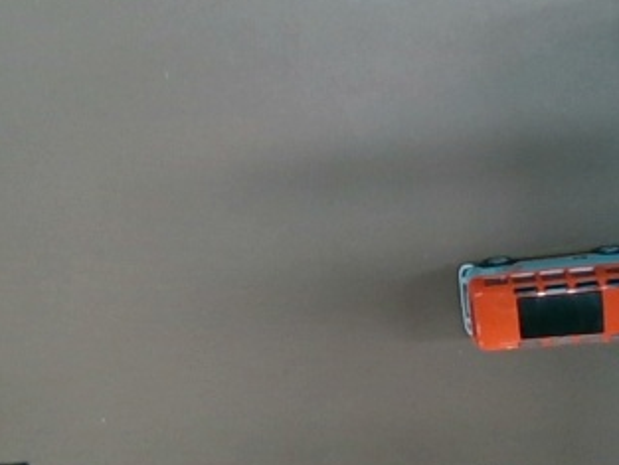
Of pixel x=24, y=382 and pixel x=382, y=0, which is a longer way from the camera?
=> pixel x=24, y=382
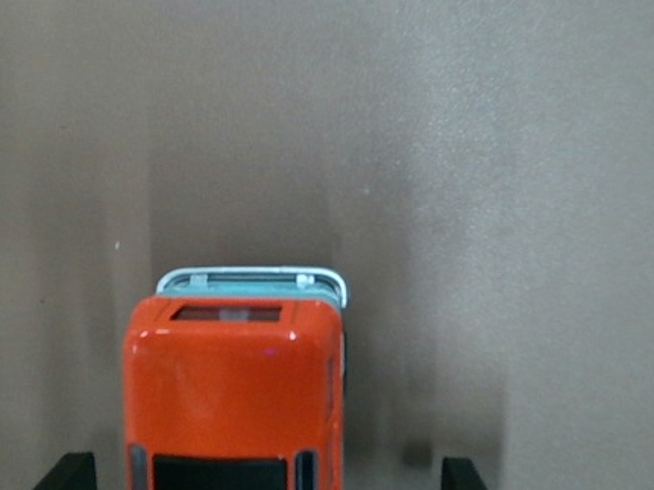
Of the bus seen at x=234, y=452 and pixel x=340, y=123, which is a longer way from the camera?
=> pixel x=340, y=123
